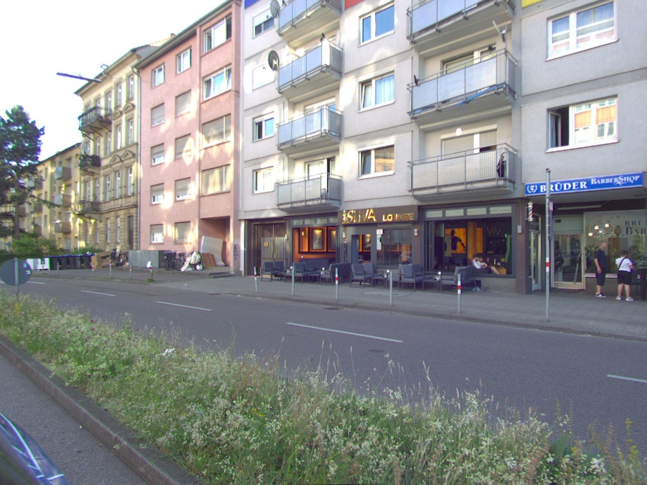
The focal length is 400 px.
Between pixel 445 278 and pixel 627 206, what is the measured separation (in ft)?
20.7

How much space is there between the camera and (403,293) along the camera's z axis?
1401cm

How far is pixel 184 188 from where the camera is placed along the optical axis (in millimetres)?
27938

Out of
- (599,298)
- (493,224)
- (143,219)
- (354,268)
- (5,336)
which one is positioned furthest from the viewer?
(143,219)

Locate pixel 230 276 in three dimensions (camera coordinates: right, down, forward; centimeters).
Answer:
(-514, 184, 2278)

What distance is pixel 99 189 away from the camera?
1500 inches

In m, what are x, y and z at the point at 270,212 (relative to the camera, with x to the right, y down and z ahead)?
(-2.74, -1.53, 21.24)

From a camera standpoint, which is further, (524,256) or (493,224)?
(493,224)

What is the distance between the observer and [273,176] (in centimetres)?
2198

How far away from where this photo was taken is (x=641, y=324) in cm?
790

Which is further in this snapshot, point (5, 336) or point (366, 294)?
point (366, 294)

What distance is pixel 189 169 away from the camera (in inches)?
1071

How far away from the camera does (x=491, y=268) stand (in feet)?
46.7

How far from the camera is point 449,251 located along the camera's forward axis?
1685 cm

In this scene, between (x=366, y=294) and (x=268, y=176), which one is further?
(x=268, y=176)

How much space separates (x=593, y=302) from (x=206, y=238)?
69.6ft

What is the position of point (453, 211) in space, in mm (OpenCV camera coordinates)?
(4845, -1130, 14761)

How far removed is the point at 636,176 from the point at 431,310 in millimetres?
6620

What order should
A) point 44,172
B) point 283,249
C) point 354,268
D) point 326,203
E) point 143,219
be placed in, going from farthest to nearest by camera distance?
1. point 44,172
2. point 143,219
3. point 283,249
4. point 326,203
5. point 354,268

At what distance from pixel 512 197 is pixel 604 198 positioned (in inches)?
121

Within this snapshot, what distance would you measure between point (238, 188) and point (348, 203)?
828 cm

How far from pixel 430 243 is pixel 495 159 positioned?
4.11 m

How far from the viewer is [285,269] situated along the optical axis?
21547mm
